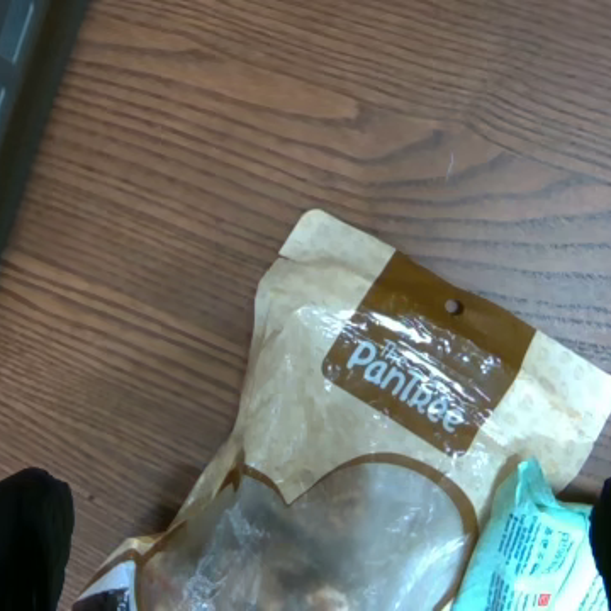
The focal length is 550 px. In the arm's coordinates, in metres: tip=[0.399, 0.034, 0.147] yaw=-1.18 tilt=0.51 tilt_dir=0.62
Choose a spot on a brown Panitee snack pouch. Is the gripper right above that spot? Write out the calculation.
Brown Panitee snack pouch: at (413, 391)
Spot straight below the gripper: (364, 403)
Offset right in the image ≈ 0.019 m
Offset up in the image ≈ 0.005 m
Image right, in the arm's axes = (cos(yaw), sin(yaw)) = (cos(-1.18), sin(-1.18)) = (0.381, -0.925)
Image up, in the arm's axes = (-sin(yaw), cos(yaw)) = (0.925, 0.381)
Move = offset right × image right + offset up × image up = 0.019 × (0.381, -0.925) + 0.005 × (0.925, 0.381) = (0.012, -0.016) m
New position = tip + move = (0.399, 0.034) + (0.012, -0.016) = (0.411, 0.018) m
Length of the move = √(0.012² + (-0.016)²) = 0.02000 m
Lined up (within 0.02 m)? 0.02000 ≥ 0.02, so no
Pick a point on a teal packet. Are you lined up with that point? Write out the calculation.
Teal packet: at (533, 571)
Spot straight below the gripper: (364, 403)
Offset right in the image ≈ 0.064 m
Offset up in the image ≈ -0.060 m
Image right, in the arm's axes = (cos(yaw), sin(yaw)) = (cos(-1.18), sin(-1.18)) = (0.381, -0.925)
Image up, in the arm's axes = (-sin(yaw), cos(yaw)) = (0.925, 0.381)
Move = offset right × image right + offset up × image up = 0.064 × (0.381, -0.925) + (-0.060) × (0.925, 0.381) = (-0.031, -0.082) m
New position = tip + move = (0.399, 0.034) + (-0.031, -0.082) = (0.368, -0.048) m
Length of the move = √((-0.031)² + (-0.082)²) = 0.088 m
Lined up (within 0.02 m)? 0.088 ≥ 0.02, so no
